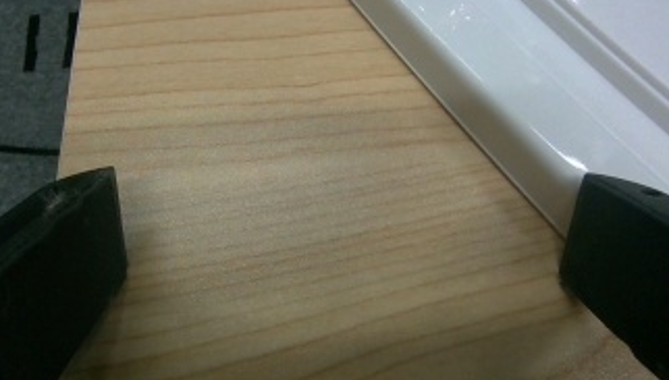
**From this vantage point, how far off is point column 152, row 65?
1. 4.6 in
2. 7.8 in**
1

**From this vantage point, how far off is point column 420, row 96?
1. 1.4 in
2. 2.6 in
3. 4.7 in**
3

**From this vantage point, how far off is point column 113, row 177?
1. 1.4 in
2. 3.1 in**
2

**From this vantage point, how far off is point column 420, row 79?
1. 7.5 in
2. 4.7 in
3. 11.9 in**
2

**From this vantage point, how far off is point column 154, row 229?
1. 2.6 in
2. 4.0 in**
2

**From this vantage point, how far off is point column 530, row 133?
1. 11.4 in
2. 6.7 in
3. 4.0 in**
3

